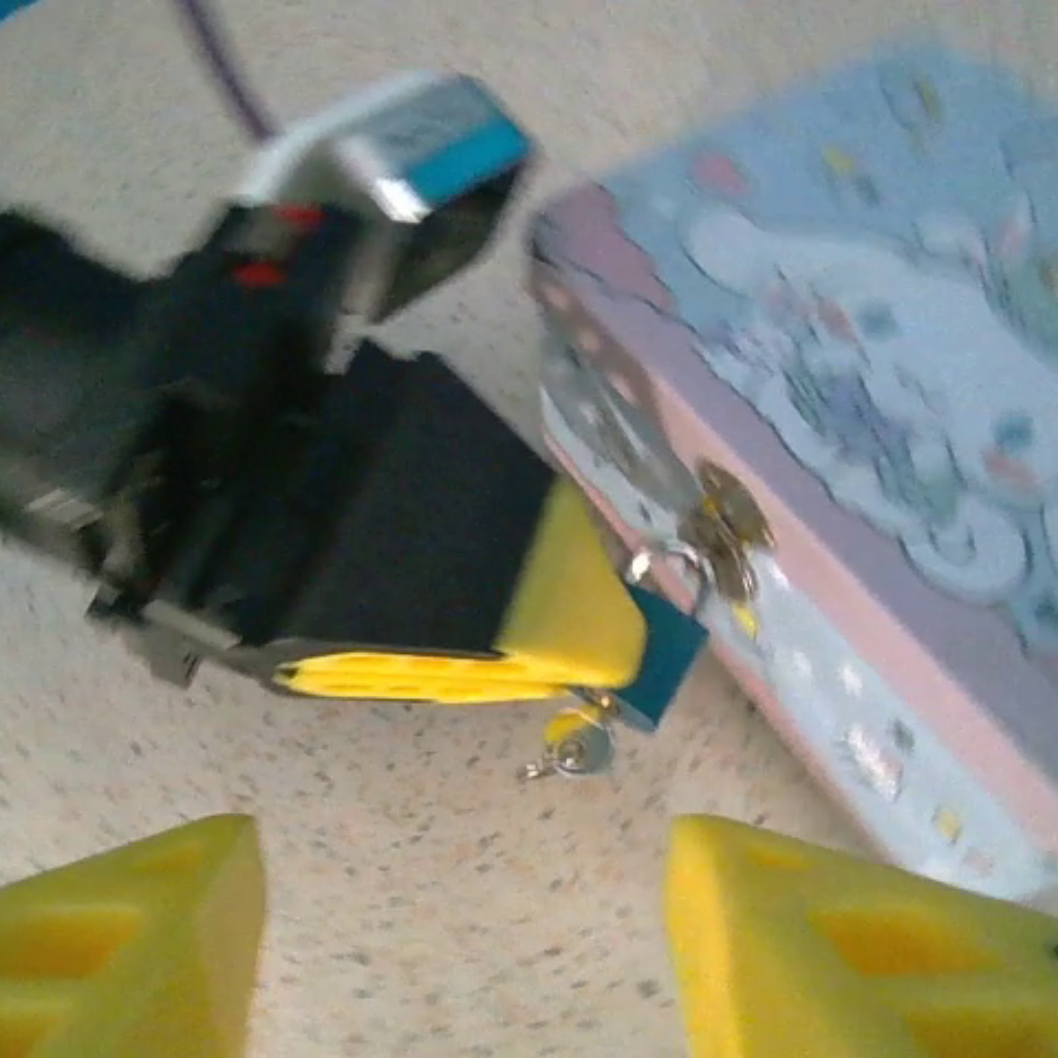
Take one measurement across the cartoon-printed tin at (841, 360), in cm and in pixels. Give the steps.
True size ≈ 18.0 cm
Edges: (841, 71), (841, 801)
Size in the image = 801 - 71 = 730 px
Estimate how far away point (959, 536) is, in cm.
15.3
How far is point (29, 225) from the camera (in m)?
0.150
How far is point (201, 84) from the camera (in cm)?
40.7
